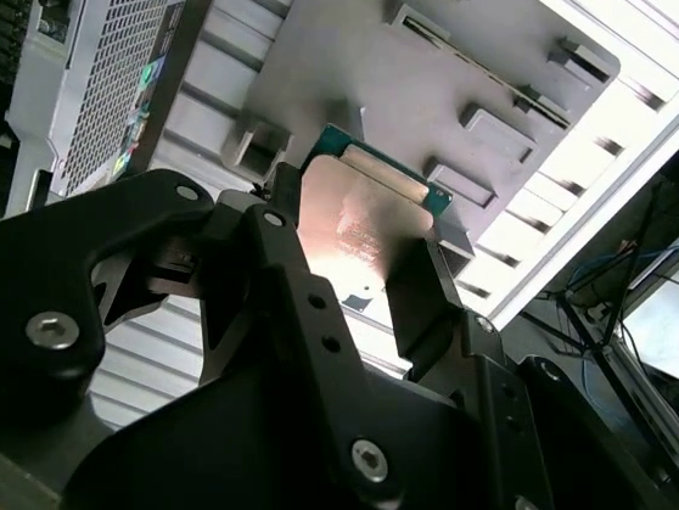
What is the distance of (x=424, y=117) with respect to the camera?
35.6 centimetres

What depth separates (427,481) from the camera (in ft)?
0.23

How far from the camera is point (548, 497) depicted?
0.07 m

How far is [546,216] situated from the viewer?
0.41 m

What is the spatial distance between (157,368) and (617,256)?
1211 mm

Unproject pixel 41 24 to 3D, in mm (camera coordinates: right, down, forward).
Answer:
(-109, -84, 170)

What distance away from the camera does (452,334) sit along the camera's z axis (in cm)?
12.2

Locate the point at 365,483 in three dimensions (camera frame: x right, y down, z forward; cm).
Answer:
(0.3, 2.8, 5.9)

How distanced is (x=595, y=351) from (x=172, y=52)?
3.712ft

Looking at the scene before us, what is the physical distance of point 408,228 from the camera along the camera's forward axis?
14.8 cm

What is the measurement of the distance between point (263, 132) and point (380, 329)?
22.5 centimetres

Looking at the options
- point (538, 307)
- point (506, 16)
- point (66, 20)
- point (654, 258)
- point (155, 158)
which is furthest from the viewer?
point (538, 307)

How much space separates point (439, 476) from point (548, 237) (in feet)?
1.26

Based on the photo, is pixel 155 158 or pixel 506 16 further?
pixel 155 158

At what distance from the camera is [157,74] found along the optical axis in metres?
0.32

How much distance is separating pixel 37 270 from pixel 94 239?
0.49 inches

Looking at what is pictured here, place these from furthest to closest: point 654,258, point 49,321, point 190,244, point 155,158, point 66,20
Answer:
point 654,258 > point 155,158 > point 66,20 > point 190,244 > point 49,321

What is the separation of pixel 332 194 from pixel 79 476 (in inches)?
3.99

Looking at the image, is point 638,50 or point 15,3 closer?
point 15,3

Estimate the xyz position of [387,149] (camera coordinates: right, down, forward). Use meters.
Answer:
(0.036, -0.080, 0.368)

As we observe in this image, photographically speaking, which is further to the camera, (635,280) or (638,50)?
(635,280)

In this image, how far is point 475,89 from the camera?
13.61 inches

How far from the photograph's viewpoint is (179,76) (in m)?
0.33
